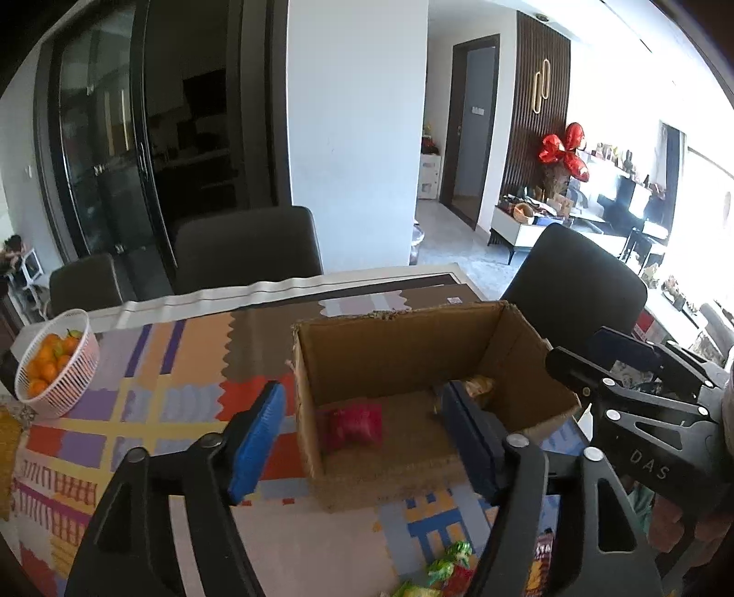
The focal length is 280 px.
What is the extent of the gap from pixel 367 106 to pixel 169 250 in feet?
4.099

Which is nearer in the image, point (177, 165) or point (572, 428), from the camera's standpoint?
point (572, 428)

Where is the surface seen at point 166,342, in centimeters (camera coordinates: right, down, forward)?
(-36.2, 5.5, 42.5)

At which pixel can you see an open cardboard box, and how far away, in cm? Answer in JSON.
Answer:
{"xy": [395, 349], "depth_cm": 29.6}

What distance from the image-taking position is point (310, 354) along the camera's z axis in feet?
0.907

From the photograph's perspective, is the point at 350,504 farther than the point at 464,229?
No

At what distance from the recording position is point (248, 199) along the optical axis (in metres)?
1.353

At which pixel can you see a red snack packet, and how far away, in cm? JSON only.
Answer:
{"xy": [354, 425], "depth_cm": 28.9}

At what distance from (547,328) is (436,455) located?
0.573 meters

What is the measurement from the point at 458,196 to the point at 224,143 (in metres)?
2.865

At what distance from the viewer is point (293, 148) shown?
1026 millimetres

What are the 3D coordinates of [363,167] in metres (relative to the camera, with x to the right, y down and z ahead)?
(0.000, -0.652, 1.152)

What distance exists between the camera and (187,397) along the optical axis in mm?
346

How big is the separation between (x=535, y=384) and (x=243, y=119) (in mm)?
1501

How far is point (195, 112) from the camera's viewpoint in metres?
1.864

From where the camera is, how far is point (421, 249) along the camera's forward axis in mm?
2300

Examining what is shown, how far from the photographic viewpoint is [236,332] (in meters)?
0.456

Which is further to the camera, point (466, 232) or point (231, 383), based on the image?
point (466, 232)

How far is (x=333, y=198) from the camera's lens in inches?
47.96
